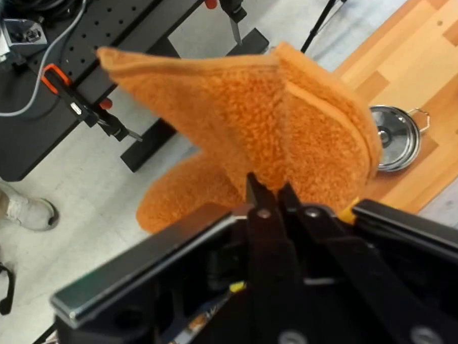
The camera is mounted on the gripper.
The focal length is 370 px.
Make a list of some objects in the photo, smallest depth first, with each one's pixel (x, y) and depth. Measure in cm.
- orange black clamp: [55, 79]; 48.3 cm
- metal pot: [399, 135]; 53.3 cm

